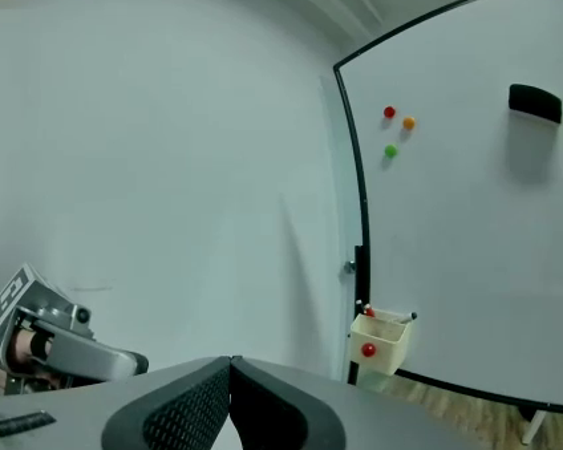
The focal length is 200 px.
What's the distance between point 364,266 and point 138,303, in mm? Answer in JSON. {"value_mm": 657}
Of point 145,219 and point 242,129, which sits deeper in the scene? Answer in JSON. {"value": "point 242,129"}
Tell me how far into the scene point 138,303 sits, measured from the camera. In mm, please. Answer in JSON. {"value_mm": 474}
